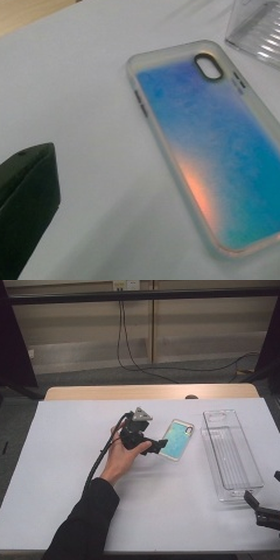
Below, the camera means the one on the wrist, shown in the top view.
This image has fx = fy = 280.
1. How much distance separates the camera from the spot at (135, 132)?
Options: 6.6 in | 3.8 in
6.6 in
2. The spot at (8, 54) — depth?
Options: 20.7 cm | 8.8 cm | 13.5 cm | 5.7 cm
20.7 cm
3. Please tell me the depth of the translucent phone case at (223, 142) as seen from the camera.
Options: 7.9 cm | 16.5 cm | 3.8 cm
16.5 cm
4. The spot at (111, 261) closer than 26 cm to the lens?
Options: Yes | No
Yes
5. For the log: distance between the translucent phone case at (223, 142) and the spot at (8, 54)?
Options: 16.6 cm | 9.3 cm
16.6 cm
